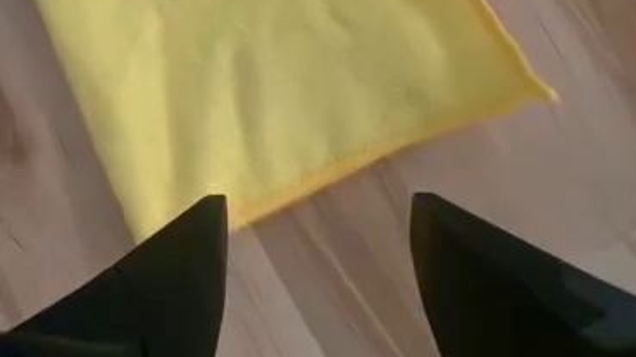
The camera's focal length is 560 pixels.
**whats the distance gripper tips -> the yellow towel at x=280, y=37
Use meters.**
0.107 m

